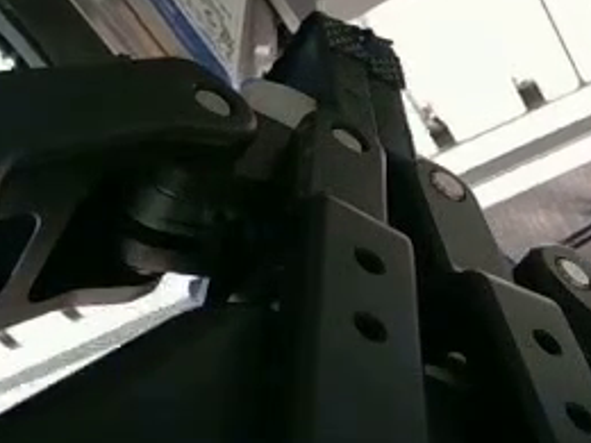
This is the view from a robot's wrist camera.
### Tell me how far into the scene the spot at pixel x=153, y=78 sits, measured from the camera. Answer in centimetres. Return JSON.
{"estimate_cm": 10.9}

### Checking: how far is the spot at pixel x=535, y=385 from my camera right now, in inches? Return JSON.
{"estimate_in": 3.5}

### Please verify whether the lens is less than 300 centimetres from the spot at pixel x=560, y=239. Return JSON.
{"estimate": true}

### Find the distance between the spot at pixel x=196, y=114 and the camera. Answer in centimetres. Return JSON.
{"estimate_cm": 10.7}

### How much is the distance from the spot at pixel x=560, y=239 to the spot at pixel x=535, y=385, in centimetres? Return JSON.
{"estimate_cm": 145.7}

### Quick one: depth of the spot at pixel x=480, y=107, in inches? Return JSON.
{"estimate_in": 14.6}

